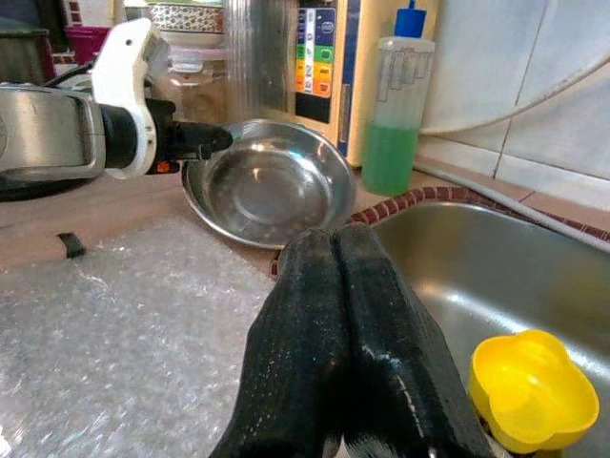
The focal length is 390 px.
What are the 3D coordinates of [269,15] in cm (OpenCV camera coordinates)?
(-4.1, -25.0, 45.6)

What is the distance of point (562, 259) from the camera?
1.385ft

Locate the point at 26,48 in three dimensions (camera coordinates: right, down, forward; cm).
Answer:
(-42.9, -27.3, 59.3)

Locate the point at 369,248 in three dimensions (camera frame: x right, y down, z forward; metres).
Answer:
(0.014, 0.005, 0.080)

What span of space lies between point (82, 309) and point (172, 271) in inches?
2.43

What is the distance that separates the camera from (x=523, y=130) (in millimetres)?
499

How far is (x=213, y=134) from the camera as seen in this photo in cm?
34.1

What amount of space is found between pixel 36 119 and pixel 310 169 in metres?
0.256

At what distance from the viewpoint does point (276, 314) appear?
0.064 meters

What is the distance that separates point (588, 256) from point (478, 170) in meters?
0.194

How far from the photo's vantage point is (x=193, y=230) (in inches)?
13.19

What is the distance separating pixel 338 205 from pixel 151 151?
189 mm

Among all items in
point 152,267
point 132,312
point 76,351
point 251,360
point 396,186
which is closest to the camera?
point 251,360

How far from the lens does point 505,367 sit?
16.37 inches

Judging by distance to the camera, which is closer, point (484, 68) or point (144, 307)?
point (144, 307)

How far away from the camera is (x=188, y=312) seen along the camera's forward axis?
0.786ft

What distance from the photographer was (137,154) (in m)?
0.289

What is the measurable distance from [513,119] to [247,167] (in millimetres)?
360

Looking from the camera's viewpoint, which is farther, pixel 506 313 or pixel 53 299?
pixel 506 313

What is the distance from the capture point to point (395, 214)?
45.7 cm

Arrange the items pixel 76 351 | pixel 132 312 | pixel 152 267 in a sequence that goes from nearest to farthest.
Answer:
pixel 76 351 → pixel 132 312 → pixel 152 267

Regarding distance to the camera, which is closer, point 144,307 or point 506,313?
point 144,307

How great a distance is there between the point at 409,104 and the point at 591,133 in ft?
0.747
